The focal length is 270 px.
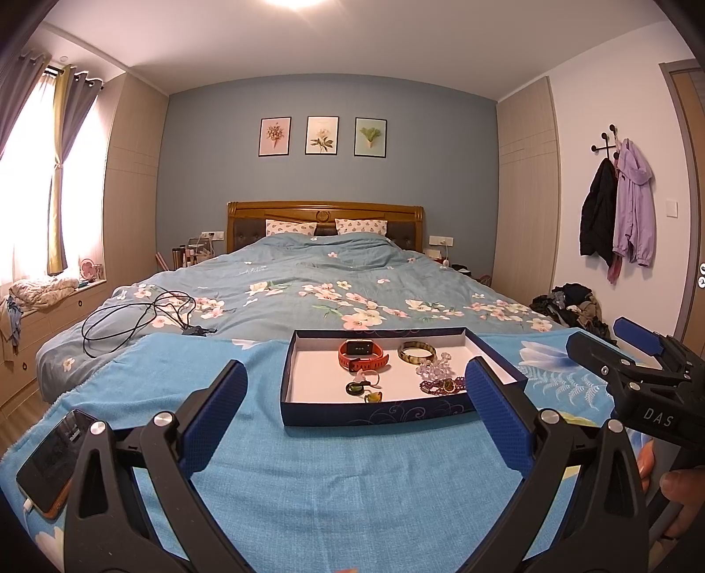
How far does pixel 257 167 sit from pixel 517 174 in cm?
246.8

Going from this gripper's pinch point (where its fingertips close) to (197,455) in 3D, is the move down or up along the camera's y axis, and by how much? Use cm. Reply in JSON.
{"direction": "down", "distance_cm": 1.8}

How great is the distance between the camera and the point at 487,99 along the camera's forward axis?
86.81 inches

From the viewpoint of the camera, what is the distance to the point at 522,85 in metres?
1.688

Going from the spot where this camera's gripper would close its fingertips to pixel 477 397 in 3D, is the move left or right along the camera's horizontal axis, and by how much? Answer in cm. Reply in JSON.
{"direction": "right", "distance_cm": 4.8}

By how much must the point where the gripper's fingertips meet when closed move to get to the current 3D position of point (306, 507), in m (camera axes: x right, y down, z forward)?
(-0.037, 0.135, 0.020)

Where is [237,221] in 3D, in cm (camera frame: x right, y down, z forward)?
(-108.2, -57.7, 227.2)

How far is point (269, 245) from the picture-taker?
76.83 inches

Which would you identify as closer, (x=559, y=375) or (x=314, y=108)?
(x=559, y=375)

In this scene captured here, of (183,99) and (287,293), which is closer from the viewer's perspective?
(287,293)

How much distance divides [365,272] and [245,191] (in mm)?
1568

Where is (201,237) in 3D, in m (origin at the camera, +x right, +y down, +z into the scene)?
(-1.519, -0.457, 2.343)

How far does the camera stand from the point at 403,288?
1.222 meters

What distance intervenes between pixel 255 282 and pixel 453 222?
6.884 feet

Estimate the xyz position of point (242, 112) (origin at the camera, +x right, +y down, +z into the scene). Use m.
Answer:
(-1.116, -1.686, 2.107)

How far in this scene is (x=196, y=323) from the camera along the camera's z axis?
0.707m

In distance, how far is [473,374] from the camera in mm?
98

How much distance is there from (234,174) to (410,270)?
189.1cm

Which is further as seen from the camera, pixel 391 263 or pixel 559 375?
pixel 391 263

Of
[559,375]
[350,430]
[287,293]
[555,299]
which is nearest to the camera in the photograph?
[350,430]

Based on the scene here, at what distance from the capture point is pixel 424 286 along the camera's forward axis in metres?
1.276

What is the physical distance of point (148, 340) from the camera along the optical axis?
368 mm

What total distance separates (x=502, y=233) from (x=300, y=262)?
2.094 meters

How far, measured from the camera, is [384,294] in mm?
1102

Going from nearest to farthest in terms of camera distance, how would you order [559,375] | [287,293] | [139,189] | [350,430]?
[350,430] < [559,375] < [287,293] < [139,189]

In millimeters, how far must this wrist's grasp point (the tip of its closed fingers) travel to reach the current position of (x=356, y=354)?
285

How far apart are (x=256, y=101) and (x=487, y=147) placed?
239.9cm
